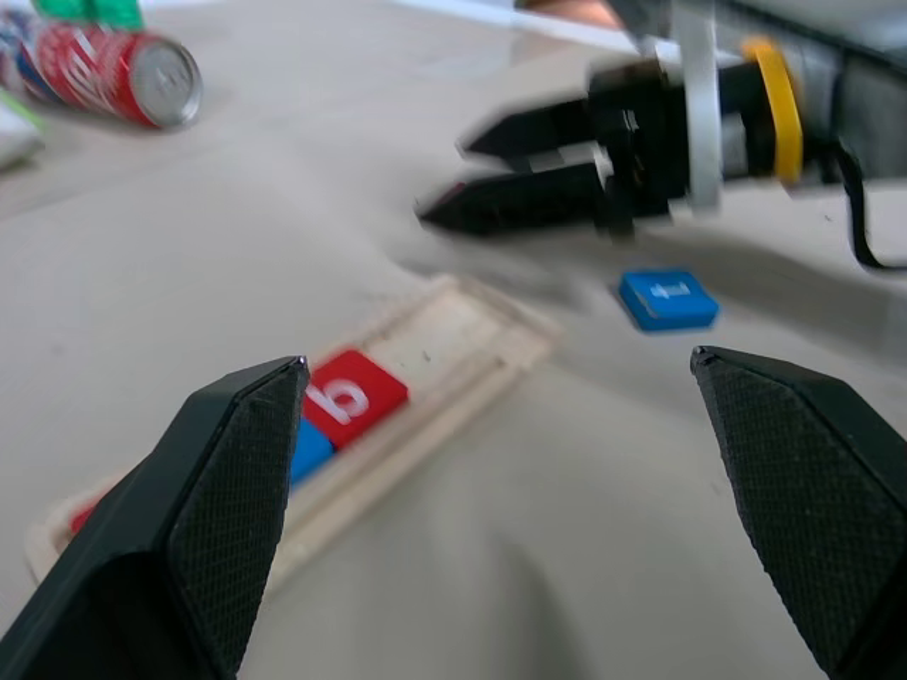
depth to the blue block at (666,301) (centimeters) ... 22
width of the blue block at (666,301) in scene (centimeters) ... 3
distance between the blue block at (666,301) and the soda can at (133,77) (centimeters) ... 31
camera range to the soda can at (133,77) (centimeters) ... 31
